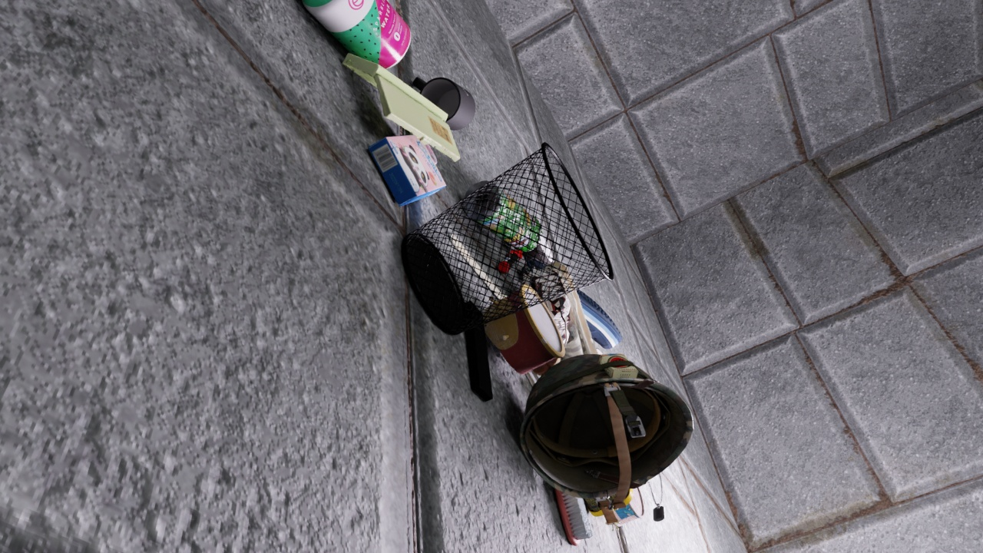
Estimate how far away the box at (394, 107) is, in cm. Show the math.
Edges: (343, 64), (455, 142)
True size across the view: about 19.8 cm
Apparent size = sqrt((455 - 343)^2 + (142 - 64)^2) = 136 px
Focal length: about 700 px
Depth = focal length * true size / apparent size = 700 * 19.8 / 136 = 101.9 cm
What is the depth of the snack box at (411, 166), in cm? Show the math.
Edges: (392, 136), (424, 198)
True size across the view: about 9.7 cm
Apparent size = sqrt((424 - 392)^2 + (198 - 136)^2) = 70 px
Depth = focal length * true size / apparent size = 700 * 9.7 / 70 = 97.0 cm
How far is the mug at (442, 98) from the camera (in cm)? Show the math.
Edges: (416, 77), (463, 128)
True size across the view: about 12.3 cm
Apparent size = sqrt((463 - 416)^2 + (128 - 77)^2) = 69 px
Depth = focal length * true size / apparent size = 700 * 12.3 / 69 = 124.8 cm
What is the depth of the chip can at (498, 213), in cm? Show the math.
Edges: (467, 194), (538, 245)
True size across the view: about 15.8 cm
Apparent size = sqrt((538 - 467)^2 + (245 - 194)^2) = 87 px
Depth = focal length * true size / apparent size = 700 * 15.8 / 87 = 127.1 cm
